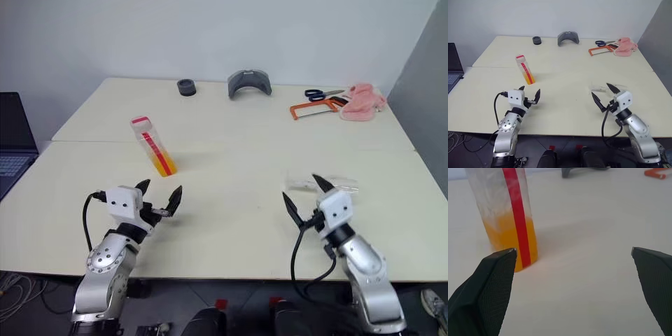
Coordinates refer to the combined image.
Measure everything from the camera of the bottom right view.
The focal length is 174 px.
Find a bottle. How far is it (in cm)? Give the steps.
Location: (501, 198)
Opposite edges: (477, 205), (527, 191)
Size in the image = sqrt((527 - 477)^2 + (205 - 191)^2) = 52 px
Physical size ≈ 5.5 cm
Distance = focal length * physical size / size in the image = 174 * 5.5 / 52 = 18.4 cm
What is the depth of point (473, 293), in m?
0.06
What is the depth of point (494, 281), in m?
0.07
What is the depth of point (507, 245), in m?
0.20
